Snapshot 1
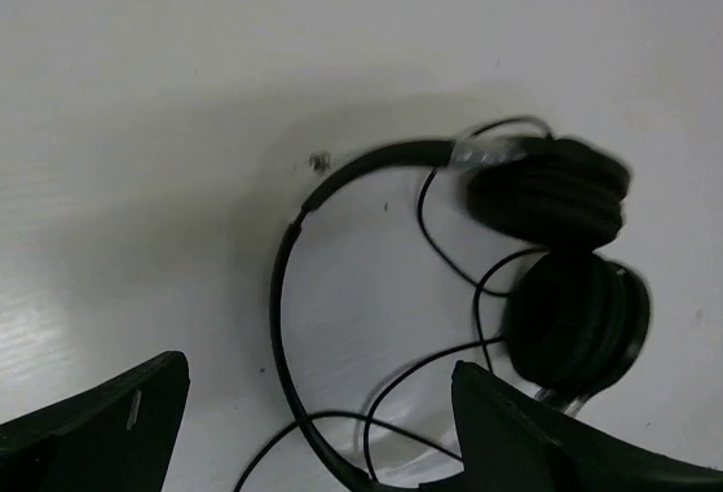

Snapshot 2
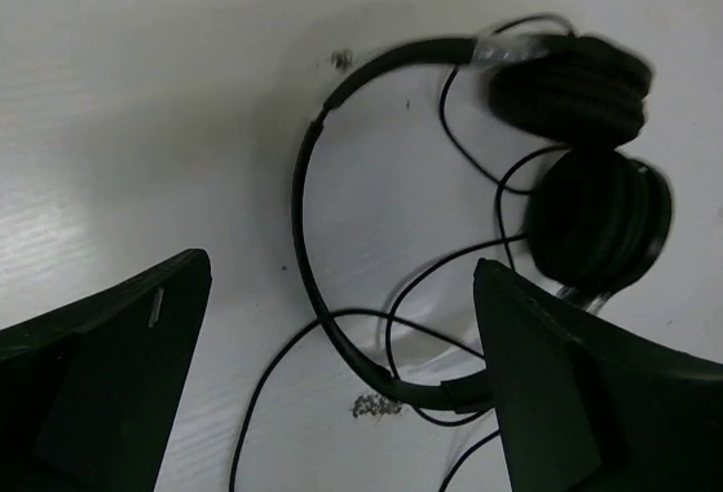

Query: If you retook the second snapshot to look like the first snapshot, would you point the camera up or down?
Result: up
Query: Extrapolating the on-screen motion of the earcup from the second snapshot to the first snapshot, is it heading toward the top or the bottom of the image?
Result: the bottom
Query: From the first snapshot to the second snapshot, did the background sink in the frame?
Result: no
